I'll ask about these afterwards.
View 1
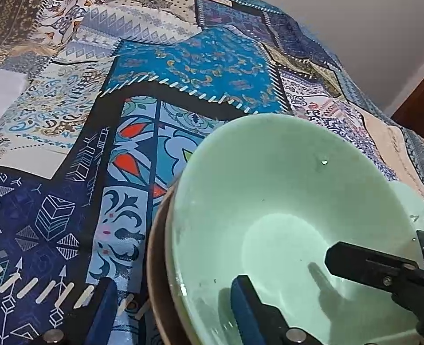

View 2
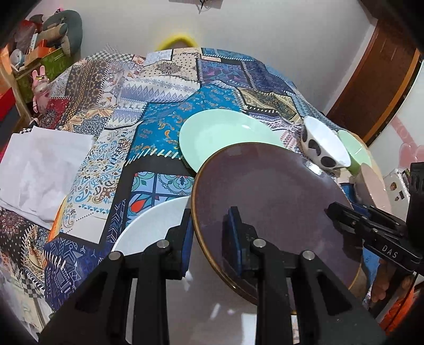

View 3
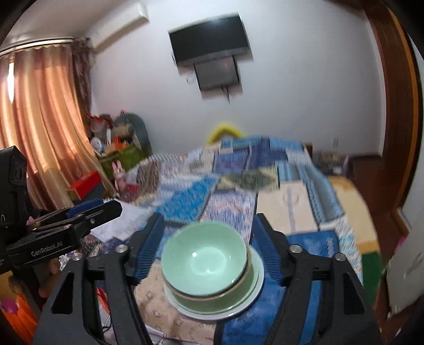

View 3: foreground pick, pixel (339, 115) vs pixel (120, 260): pixel (120, 260)
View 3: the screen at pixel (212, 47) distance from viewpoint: 117.5 centimetres
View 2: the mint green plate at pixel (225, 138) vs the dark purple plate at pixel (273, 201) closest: the dark purple plate
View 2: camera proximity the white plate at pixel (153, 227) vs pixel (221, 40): the white plate at pixel (153, 227)
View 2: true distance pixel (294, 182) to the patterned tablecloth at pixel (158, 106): 37.1 centimetres
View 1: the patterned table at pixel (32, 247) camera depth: 11.2 centimetres
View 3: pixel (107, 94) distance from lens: 166.2 centimetres
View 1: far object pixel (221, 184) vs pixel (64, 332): pixel (221, 184)
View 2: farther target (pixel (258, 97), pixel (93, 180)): pixel (258, 97)
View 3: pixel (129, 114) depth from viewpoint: 167.4 centimetres
